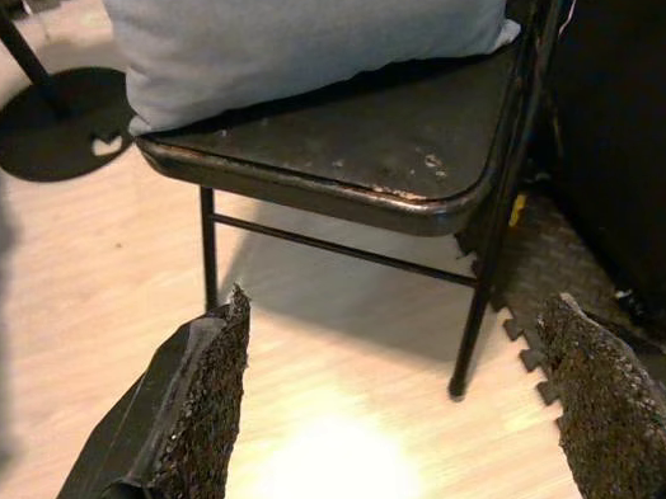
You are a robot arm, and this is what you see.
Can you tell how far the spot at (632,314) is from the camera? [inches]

Somewhere near 29.6 in.

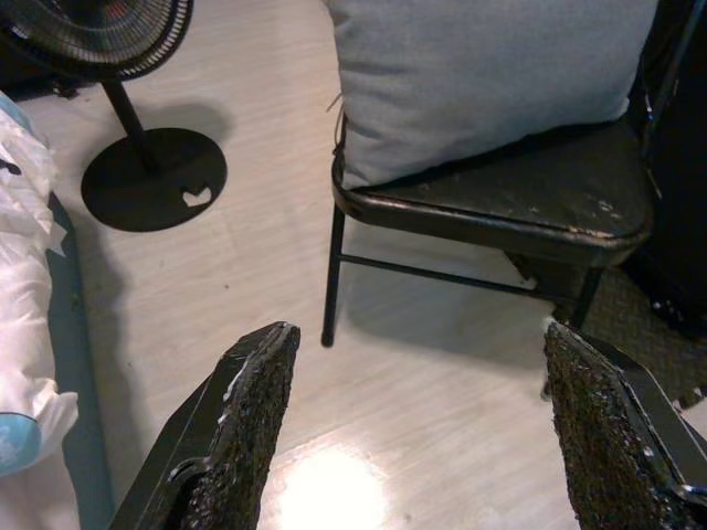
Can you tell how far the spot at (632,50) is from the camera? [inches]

Somewhere near 19.2 in.

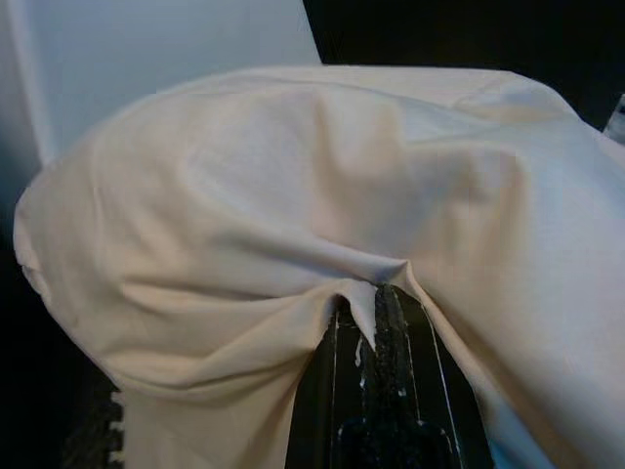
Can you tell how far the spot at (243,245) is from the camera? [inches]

Somewhere near 4.2 in.

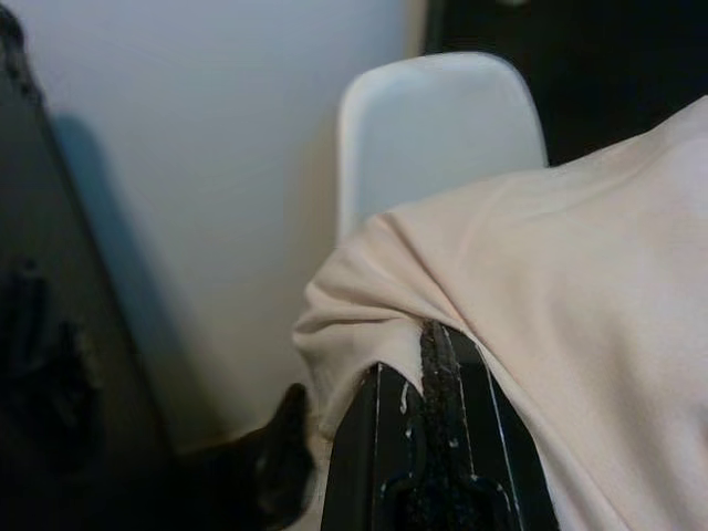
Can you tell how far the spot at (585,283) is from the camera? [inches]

Somewhere near 4.4 in.

